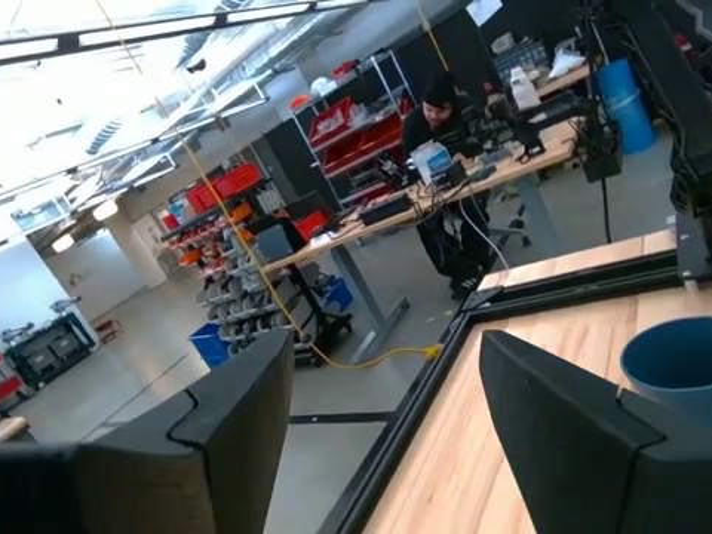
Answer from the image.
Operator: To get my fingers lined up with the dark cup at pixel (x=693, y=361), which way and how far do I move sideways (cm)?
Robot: right 26.3
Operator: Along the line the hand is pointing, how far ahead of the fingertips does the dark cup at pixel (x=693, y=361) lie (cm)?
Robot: 23.3
